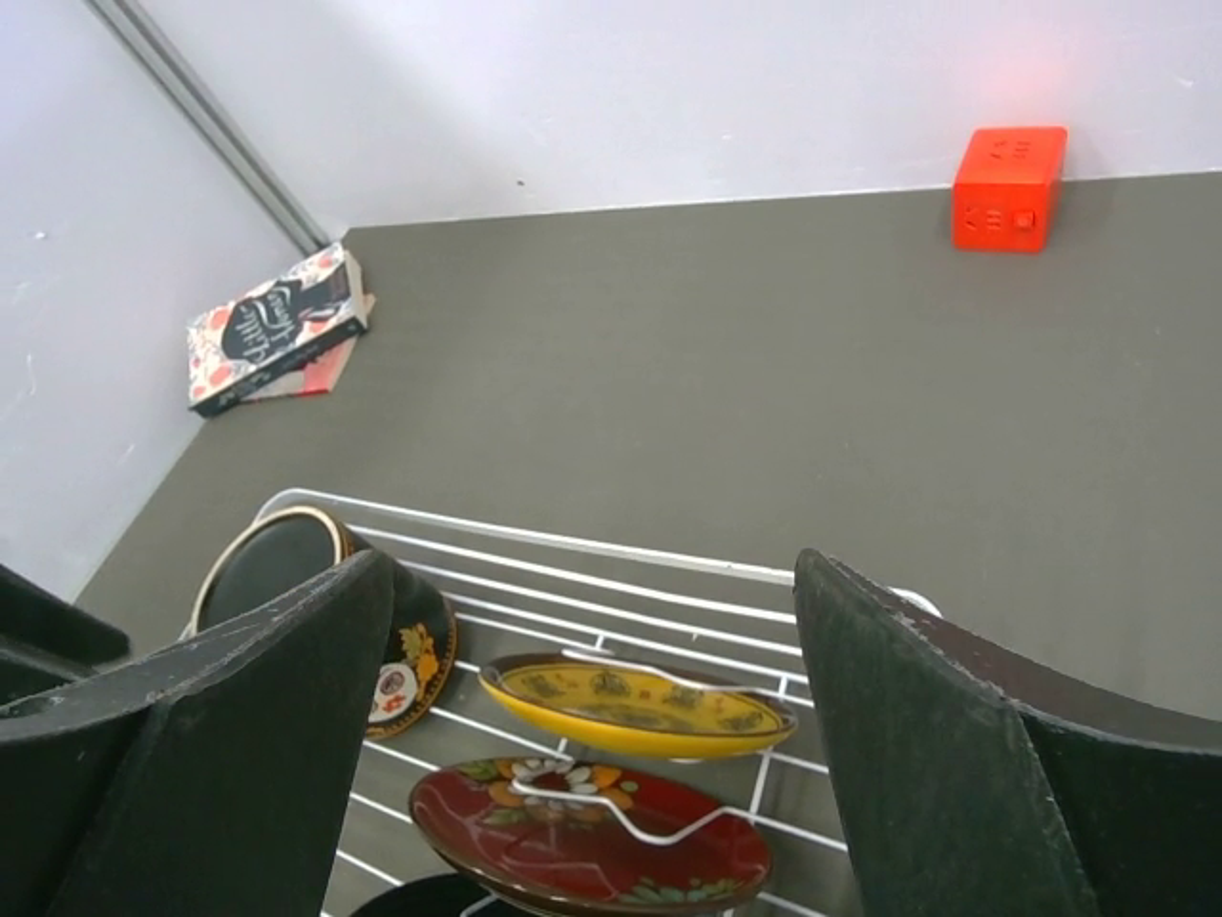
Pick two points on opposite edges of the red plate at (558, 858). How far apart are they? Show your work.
Real span: about 14.6 cm
Opposite edges: (417, 824), (768, 856)
Apparent span = sqrt((768 - 417)^2 + (856 - 824)^2) = 352 px
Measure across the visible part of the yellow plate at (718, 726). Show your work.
Real span: about 13.3 cm
Opposite edges: (479, 675), (773, 743)
Apparent span = sqrt((773 - 479)^2 + (743 - 675)^2) = 302 px
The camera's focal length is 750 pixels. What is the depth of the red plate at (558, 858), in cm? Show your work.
Depth = focal length * real span / apparent span = 750 * 14.6 / 352 = 31.1 cm
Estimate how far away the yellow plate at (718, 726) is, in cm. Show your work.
Depth = focal length * real span / apparent span = 750 * 13.3 / 302 = 33.0 cm
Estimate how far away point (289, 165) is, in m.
0.853
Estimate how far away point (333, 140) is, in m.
0.792
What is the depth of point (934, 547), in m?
0.423
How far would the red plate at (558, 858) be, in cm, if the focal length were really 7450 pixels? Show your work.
Depth = focal length * real span / apparent span = 7450 * 14.6 / 352 = 309.0 cm
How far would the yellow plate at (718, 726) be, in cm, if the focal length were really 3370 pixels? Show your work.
Depth = focal length * real span / apparent span = 3370 * 13.3 / 302 = 148.4 cm
